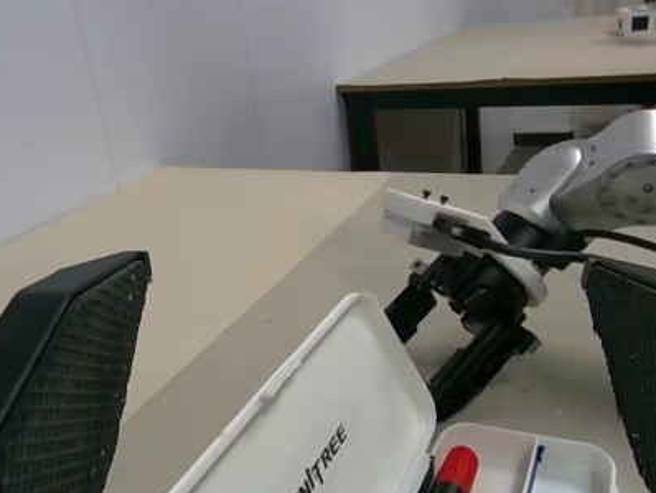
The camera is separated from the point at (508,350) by 0.384 meters.
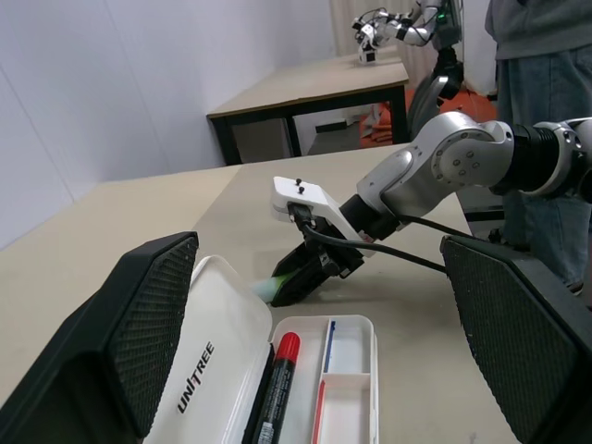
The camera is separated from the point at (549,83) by 0.895 meters.
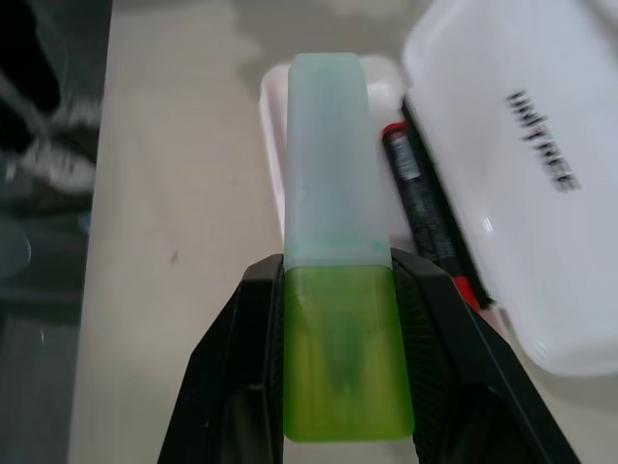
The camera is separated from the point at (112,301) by 0.197 meters.
